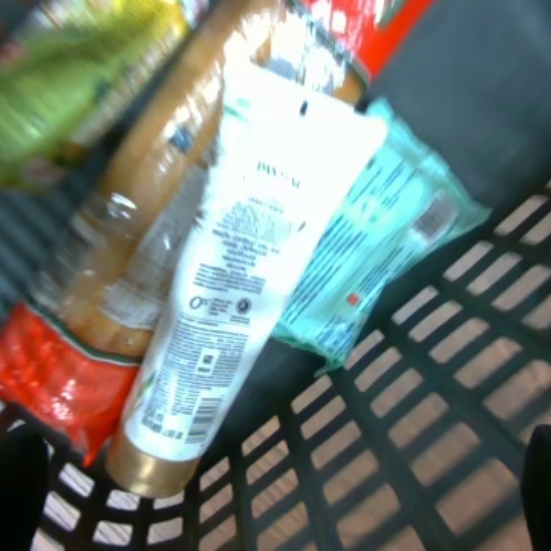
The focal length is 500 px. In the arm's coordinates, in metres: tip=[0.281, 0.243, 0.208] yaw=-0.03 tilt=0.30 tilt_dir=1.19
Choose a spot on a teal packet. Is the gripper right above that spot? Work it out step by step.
Teal packet: at (409, 208)
Going straight down, the gripper lands at: (244, 299)
Gap right in the picture ≈ 0.087 m
Gap up in the picture ≈ 0.041 m
Picture right, in the arm's axes = (cos(yaw), sin(yaw)) = (cos(-0.03), sin(-0.03)) = (1.000, -0.030)
Picture up, in the arm's axes = (-sin(yaw), cos(yaw)) = (0.030, 1.000)
Move = gap right × picture right + gap up × picture up = 0.087 × (1.000, -0.030) + 0.041 × (0.030, 1.000) = (0.088, 0.038) m
Goal = tip + move = (0.281, 0.243) + (0.088, 0.038) = (0.369, 0.281) m
Length of the move = √(0.088² + 0.038²) = 0.096 m
Lined up (within 0.02 m)? 0.096 ≥ 0.02, so no
